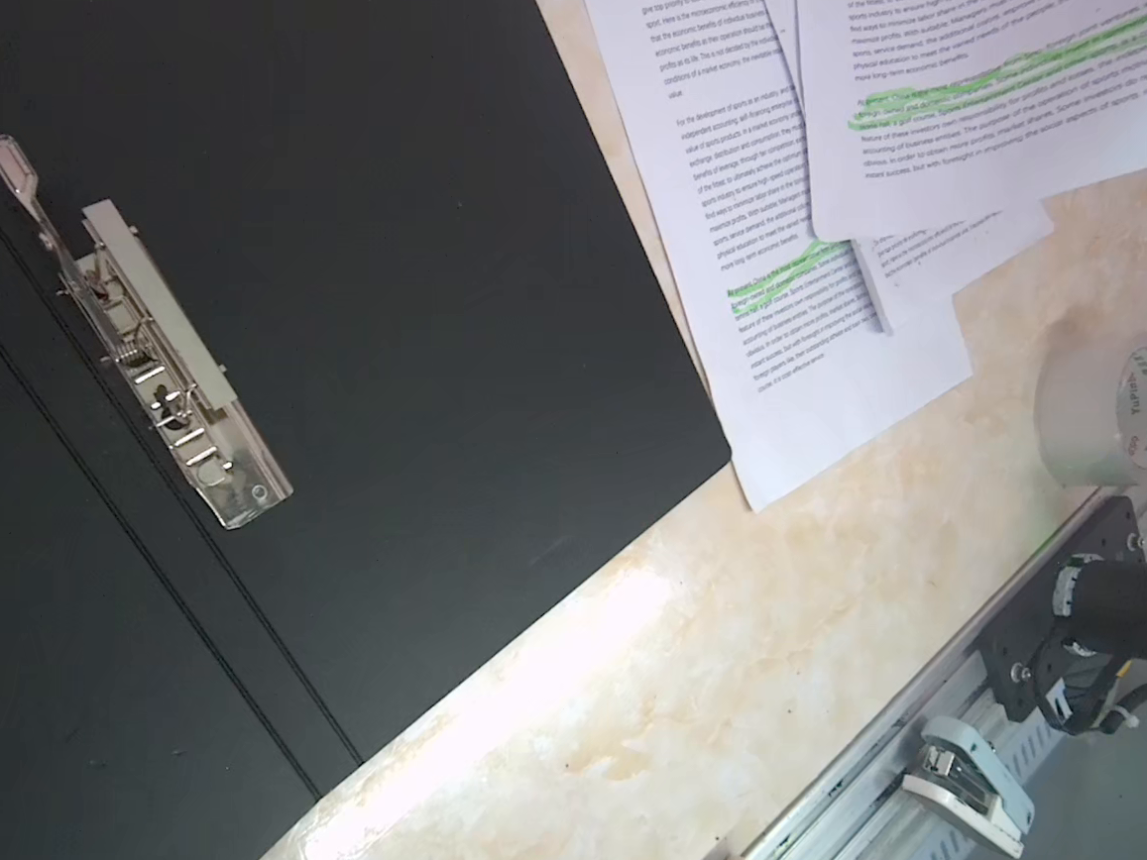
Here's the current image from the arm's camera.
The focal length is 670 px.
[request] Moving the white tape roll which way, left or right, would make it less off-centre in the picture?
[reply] left
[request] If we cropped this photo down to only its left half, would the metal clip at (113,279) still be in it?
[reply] yes
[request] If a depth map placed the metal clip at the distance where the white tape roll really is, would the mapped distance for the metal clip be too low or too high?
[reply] too high
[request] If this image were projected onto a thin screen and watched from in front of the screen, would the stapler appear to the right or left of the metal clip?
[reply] right
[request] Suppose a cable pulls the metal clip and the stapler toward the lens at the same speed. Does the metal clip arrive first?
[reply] yes
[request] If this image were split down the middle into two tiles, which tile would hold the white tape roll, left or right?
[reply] right
